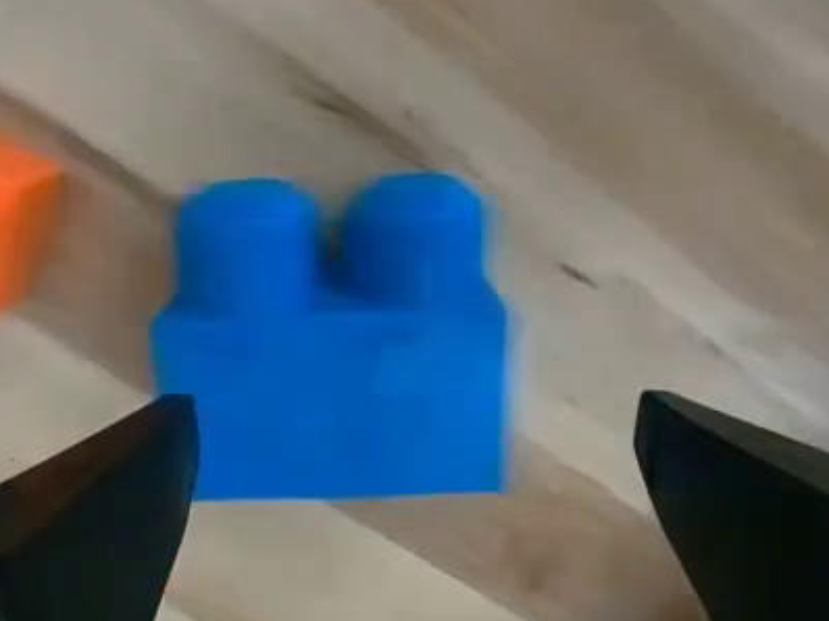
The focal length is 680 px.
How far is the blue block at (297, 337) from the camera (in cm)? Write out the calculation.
Actual size ≈ 6.5 cm
Opposite edges: (151, 342), (507, 332)
Apparent size = √((507 - 151)² + (342 - 332)²) = 356 px
Depth = focal length × actual size / apparent size = 680 × 6.5 / 356 = 12.4 cm
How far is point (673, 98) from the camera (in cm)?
13.9
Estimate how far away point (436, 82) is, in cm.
13.6
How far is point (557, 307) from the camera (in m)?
0.15
